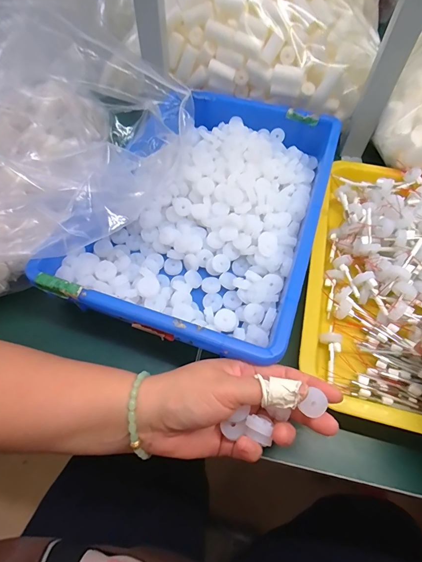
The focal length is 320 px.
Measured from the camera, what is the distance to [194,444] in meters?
0.25

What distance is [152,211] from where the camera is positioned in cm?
38.2

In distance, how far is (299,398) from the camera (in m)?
0.23

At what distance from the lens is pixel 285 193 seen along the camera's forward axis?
0.39 metres

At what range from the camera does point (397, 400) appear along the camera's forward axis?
0.29 m

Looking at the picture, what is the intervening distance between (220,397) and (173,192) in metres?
0.26

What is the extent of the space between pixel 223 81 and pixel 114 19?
24.5cm

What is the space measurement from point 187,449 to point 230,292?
159mm

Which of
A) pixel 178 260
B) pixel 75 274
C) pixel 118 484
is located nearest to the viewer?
pixel 75 274

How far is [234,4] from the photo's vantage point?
0.43m

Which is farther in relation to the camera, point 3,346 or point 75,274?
point 75,274

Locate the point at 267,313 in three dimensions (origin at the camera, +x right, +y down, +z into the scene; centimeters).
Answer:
(5.6, 3.2, 31.5)

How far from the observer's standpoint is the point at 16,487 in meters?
0.88

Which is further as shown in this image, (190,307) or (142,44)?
(142,44)

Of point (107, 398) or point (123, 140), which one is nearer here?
point (107, 398)

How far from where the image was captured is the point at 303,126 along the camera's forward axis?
452 mm

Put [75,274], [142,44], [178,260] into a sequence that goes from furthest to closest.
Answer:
[142,44]
[178,260]
[75,274]

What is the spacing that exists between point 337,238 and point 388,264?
0.233ft

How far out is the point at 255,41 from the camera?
1.387 feet

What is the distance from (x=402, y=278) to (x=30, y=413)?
0.34 m

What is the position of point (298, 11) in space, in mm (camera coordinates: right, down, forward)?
(109, -338, 401)

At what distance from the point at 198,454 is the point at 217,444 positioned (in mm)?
16

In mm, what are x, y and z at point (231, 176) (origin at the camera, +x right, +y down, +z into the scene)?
(26, -128, 392)
